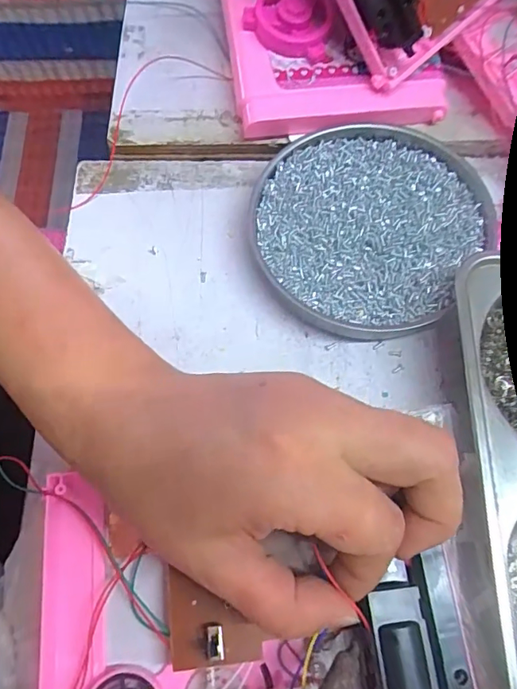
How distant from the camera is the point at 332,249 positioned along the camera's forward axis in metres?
0.297

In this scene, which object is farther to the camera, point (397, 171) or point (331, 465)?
point (397, 171)

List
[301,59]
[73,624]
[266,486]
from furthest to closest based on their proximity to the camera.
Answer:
[301,59], [73,624], [266,486]

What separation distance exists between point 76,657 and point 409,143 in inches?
12.50

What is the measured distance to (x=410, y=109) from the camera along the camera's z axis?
31.3 centimetres

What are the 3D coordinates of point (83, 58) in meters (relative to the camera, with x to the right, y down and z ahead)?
(-0.375, -0.613, 1.083)

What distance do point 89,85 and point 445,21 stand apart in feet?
3.493

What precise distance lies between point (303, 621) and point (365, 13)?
29.4cm

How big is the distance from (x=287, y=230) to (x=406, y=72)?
119 mm

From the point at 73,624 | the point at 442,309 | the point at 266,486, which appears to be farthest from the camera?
the point at 442,309

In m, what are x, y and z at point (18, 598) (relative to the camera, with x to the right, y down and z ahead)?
(-0.100, 0.106, 0.211)

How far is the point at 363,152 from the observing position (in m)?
0.312

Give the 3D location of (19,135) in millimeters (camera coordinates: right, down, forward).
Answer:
(-597, -521, 1261)

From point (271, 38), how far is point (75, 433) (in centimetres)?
26.0

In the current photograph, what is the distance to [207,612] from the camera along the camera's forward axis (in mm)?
200

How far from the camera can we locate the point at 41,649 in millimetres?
197

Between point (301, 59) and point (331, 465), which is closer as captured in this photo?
point (331, 465)

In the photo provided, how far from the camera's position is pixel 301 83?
1.009ft

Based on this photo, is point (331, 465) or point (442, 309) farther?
point (442, 309)

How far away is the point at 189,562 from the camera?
0.171m

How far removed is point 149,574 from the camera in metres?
0.213

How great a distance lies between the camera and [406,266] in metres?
0.285

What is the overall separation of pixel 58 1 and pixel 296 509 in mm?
1150
